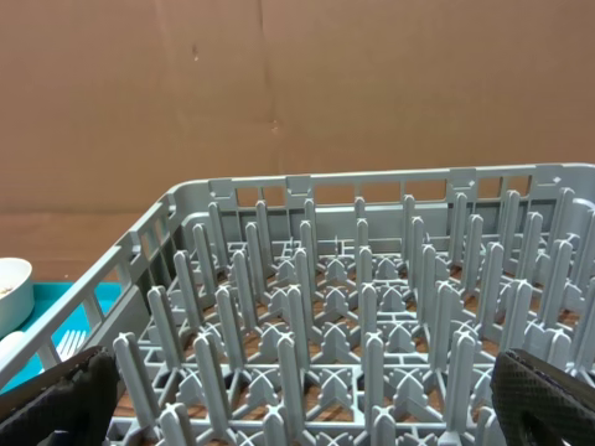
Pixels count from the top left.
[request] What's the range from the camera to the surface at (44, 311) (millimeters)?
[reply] 437 millimeters.
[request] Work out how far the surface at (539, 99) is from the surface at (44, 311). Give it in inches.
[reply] 25.6 inches.
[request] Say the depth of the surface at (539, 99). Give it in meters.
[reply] 0.516 meters.
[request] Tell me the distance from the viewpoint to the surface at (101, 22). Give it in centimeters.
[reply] 57.2 centimeters.
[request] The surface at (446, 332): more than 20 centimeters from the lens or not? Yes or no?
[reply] Yes.
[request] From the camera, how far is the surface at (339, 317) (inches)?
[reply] 15.2 inches.
